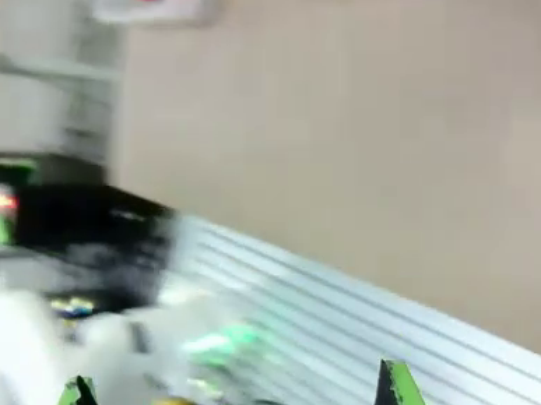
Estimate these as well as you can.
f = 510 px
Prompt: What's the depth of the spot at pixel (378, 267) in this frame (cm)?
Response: That's 54.6 centimeters.

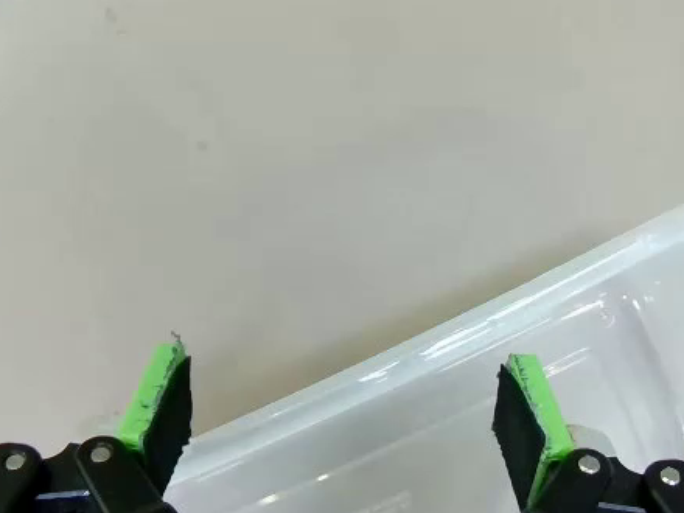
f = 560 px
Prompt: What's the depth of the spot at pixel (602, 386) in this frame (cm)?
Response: That's 22.9 centimeters.

